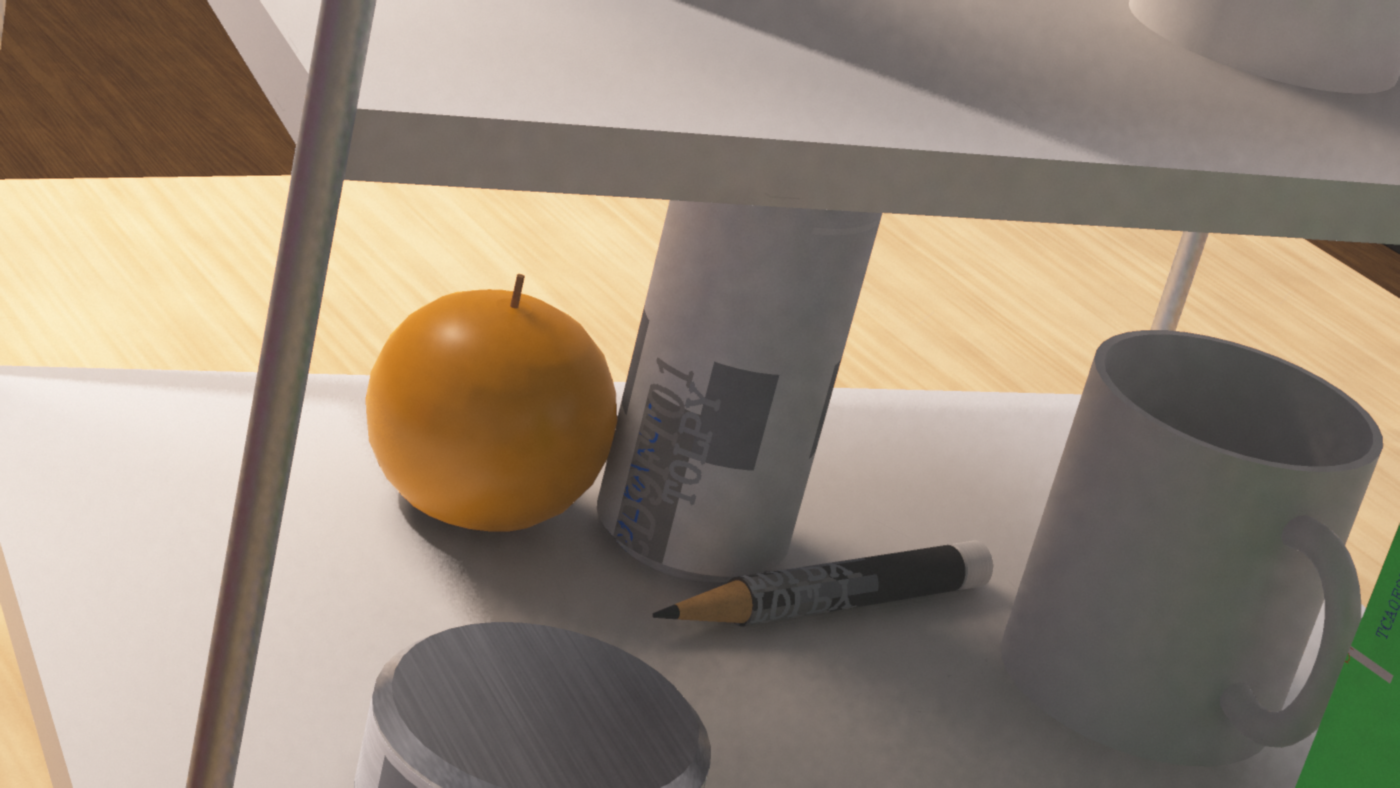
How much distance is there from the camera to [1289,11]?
23.42 inches

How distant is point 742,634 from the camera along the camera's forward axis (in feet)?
2.48

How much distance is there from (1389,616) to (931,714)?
0.669ft

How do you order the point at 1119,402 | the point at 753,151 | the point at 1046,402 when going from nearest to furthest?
the point at 753,151 → the point at 1119,402 → the point at 1046,402

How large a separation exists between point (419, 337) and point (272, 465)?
0.28 m

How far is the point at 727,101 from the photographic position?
49.9 centimetres

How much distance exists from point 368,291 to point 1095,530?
32.4cm

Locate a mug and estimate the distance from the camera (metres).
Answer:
(1194,551), 0.718 metres

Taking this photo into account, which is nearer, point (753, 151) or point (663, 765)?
point (753, 151)

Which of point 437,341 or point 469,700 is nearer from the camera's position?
point 469,700

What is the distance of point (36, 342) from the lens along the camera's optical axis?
0.85 m

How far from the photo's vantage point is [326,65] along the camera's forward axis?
1.444 feet

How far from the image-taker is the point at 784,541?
2.574 feet

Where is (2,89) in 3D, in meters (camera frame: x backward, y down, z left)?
(-3.410, -0.403, 0.922)

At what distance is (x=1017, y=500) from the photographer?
34.65 inches

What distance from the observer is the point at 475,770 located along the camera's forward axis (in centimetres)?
60.3

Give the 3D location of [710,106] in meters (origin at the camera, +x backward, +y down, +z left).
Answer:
(-0.494, -0.055, -0.002)

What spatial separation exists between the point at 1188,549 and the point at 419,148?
1.088ft
